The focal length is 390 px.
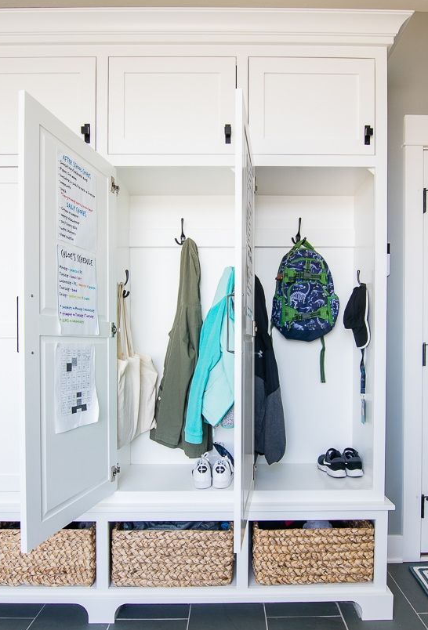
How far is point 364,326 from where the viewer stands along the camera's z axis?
5.64 ft

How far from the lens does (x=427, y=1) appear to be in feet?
6.10

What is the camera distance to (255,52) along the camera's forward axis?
64.2 inches

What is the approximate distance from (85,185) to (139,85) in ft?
1.76

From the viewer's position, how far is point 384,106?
1.63m

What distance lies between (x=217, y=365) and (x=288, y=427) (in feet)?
1.89

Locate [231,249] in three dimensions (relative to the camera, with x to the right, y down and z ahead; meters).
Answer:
(0.09, -0.33, 1.99)

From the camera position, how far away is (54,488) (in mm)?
1271

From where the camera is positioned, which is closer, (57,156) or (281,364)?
(57,156)

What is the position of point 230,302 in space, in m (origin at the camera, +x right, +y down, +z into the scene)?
(0.07, -0.05, 1.72)

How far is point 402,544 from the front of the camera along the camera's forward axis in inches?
77.1

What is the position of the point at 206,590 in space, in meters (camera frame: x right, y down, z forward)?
(-0.03, 1.13, 1.55)

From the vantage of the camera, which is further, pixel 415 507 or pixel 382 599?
pixel 415 507

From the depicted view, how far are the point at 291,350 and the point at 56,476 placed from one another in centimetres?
123

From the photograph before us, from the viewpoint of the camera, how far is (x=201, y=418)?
5.64 ft

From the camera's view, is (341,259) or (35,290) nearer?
(35,290)

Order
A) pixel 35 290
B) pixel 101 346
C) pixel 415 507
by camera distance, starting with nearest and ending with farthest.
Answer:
pixel 35 290 < pixel 101 346 < pixel 415 507

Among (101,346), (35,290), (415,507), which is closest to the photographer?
(35,290)

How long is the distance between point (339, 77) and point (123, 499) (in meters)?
1.97

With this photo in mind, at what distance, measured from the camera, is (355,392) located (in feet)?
6.36

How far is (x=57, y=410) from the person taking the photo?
129 centimetres

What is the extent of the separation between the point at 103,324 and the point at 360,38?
5.11ft

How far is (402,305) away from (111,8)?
1.84 m
